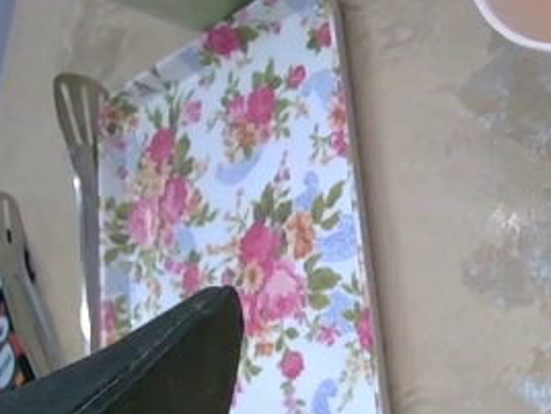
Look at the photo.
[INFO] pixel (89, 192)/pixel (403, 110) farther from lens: pixel (89, 192)
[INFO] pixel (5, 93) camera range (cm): 71
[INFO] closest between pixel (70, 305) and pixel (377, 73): pixel (377, 73)
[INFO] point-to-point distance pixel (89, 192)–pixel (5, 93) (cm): 20
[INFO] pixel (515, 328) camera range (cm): 33
